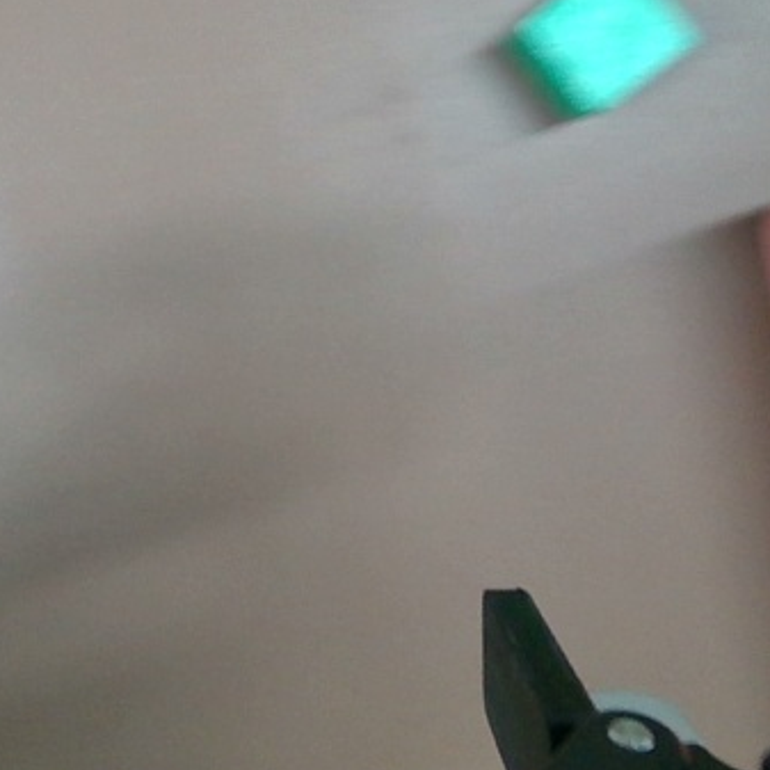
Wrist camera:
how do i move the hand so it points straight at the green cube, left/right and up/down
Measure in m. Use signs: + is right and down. (0.145, -0.136)
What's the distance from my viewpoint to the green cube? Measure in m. 0.366
